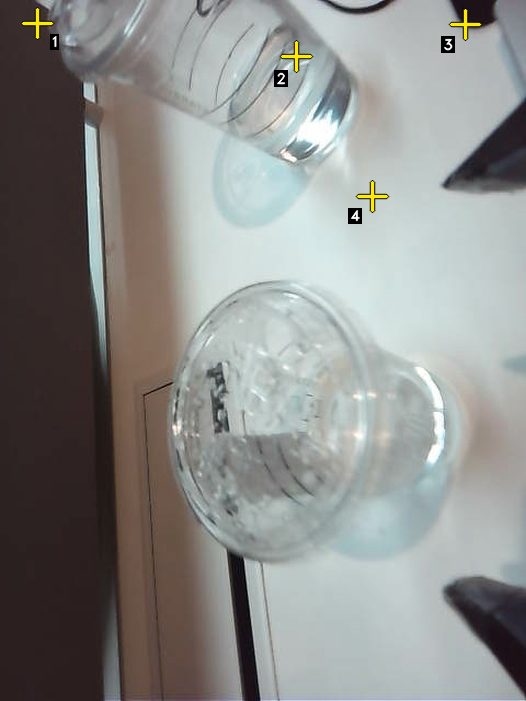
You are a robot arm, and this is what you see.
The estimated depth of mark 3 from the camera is 26 cm.
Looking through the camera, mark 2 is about 25 cm away.
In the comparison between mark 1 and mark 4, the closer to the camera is mark 4.
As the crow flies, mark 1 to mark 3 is 43 cm.
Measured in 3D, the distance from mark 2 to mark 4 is 8 cm.
